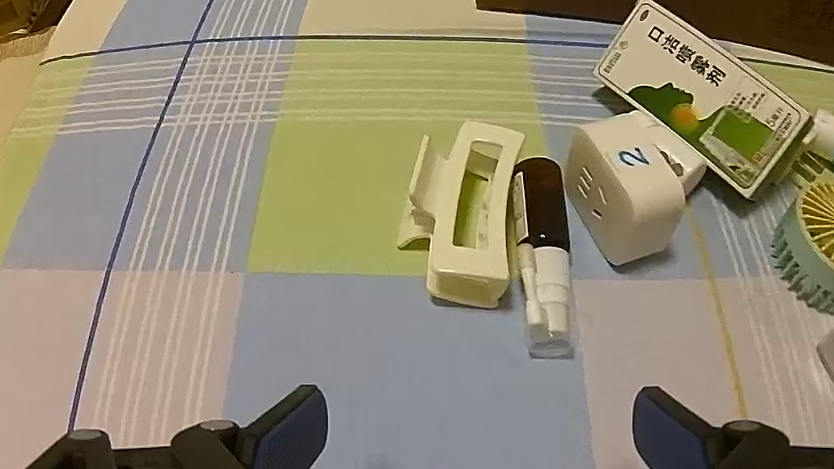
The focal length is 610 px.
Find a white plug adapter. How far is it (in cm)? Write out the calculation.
Position in the image: (627, 177)
Edge pixels: (602, 120), (671, 237)
Size in the image = √((671 - 602)² + (237 - 120)²) = 136 px
True size ≈ 6.0 cm
Depth = focal length · true size / size in the image = 610 · 6.0 / 136 = 26.9 cm
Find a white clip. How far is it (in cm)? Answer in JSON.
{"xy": [470, 272], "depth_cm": 23.9}
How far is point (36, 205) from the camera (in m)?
0.269
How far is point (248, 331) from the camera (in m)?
0.244
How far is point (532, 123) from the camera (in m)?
0.327
